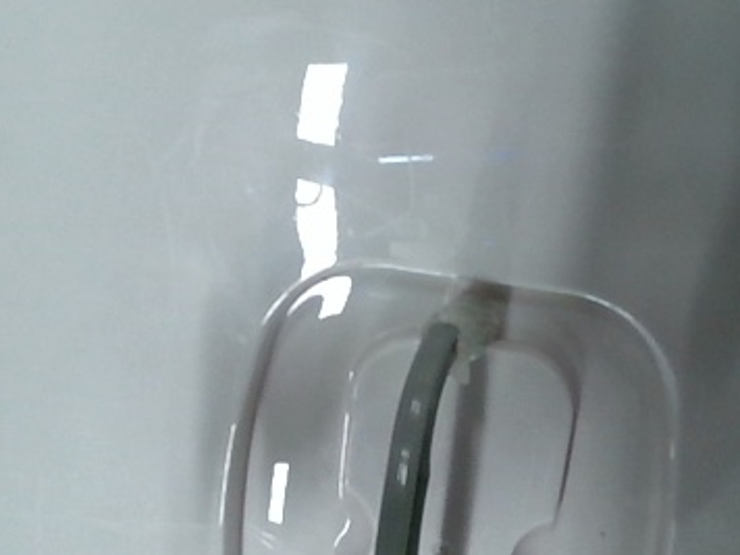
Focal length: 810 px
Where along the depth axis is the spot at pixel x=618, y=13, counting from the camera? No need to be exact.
around 163 mm
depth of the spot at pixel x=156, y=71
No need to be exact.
around 183 mm
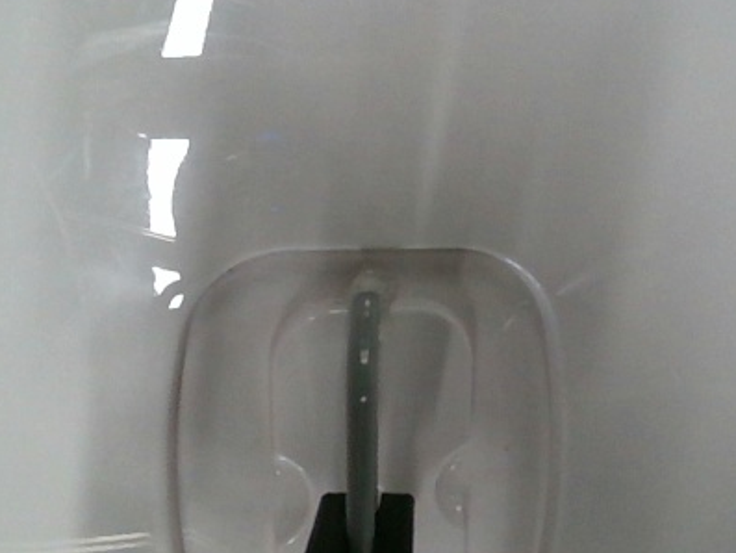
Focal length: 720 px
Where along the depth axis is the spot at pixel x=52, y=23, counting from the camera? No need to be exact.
around 167 mm
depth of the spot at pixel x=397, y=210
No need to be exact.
around 186 mm
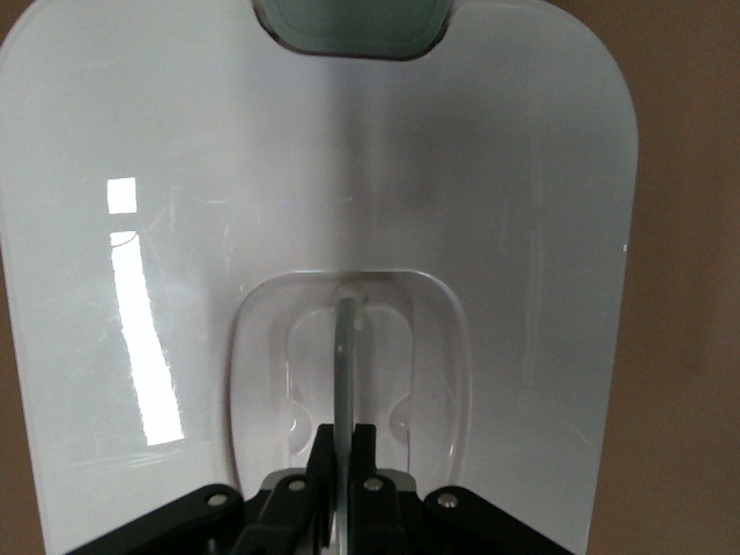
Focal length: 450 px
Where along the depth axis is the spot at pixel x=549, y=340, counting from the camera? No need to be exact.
around 290 mm
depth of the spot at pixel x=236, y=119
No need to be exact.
around 228 mm
